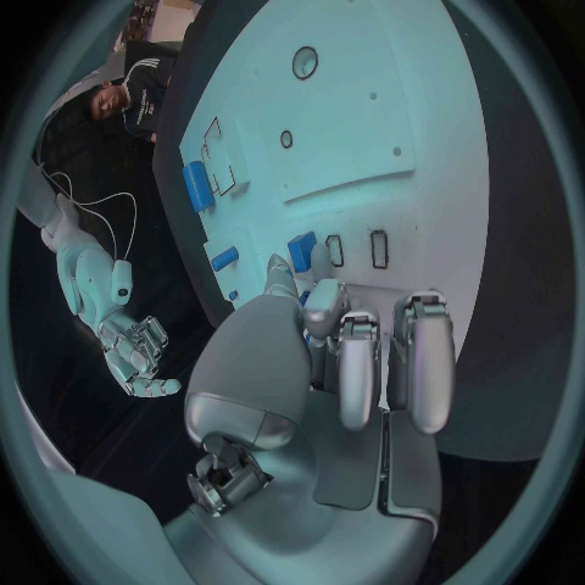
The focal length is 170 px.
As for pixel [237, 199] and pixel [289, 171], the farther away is pixel [237, 199].
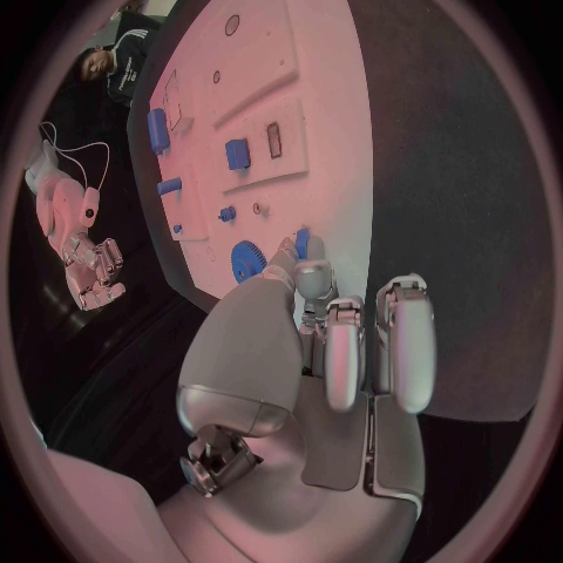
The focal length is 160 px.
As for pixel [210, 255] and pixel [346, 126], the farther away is pixel [210, 255].
